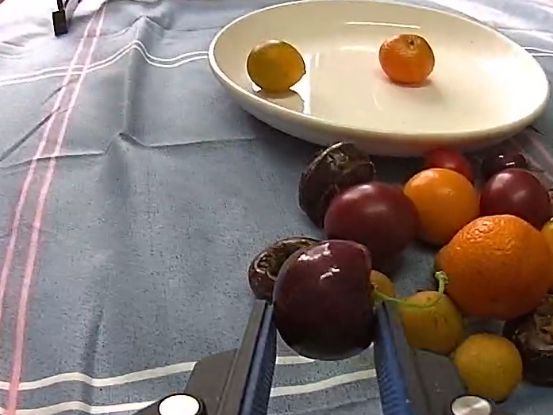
Prompt: To hold on to the part of the plate at pixel (488, 132) with a single half-width crop, which side should I cut away, left or right?
Response: left

Prompt: Would the test x < width / 2 evaluate to true for the plate at pixel (488, 132)?
Response: no

